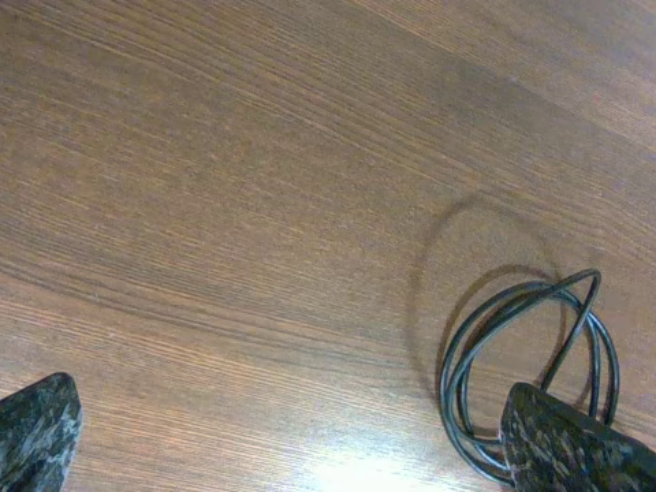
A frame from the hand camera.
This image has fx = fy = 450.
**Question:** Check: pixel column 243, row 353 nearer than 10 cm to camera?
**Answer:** no

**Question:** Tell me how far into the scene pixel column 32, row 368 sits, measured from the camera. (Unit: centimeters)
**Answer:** 26.9 cm

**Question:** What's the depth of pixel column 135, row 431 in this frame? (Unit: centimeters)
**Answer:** 29.0 cm

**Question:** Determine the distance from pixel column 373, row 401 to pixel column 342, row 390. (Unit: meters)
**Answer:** 0.028 m

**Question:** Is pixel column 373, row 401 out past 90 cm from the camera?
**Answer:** no

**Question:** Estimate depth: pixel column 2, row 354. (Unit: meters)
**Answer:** 0.263 m

